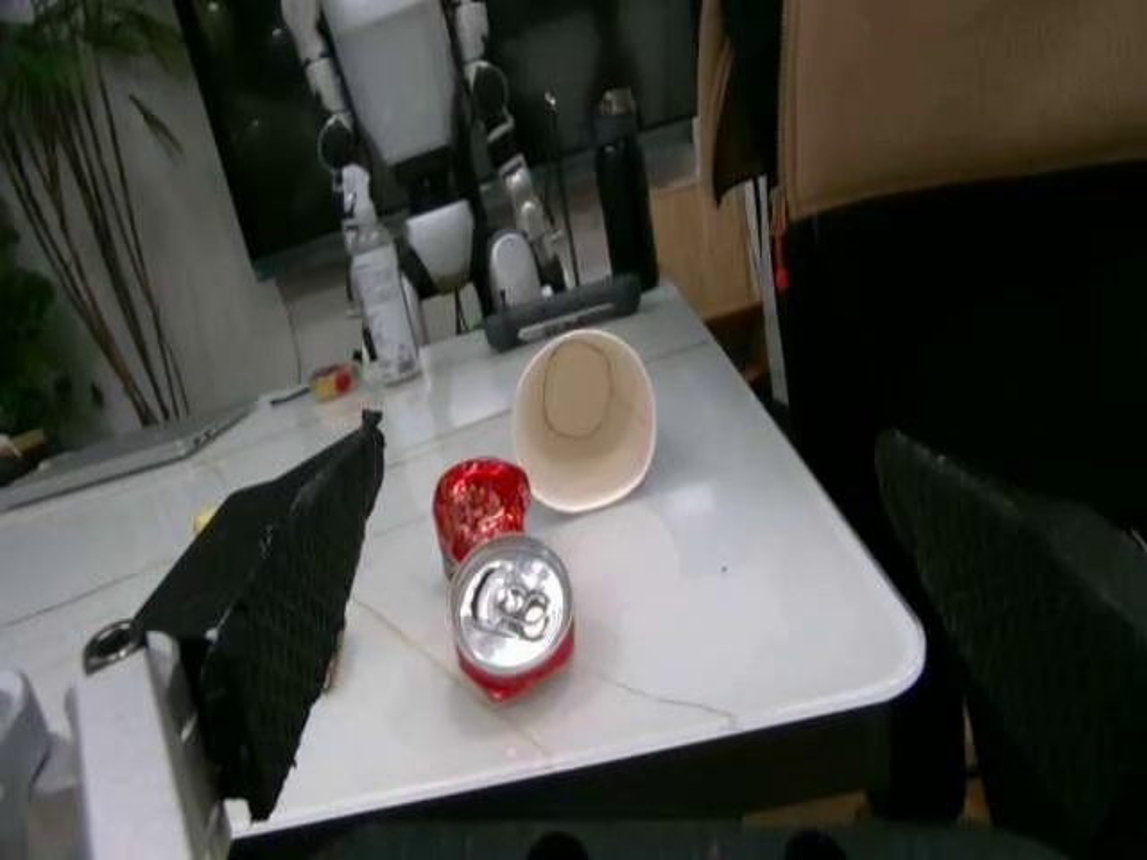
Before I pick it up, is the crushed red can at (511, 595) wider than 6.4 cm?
no
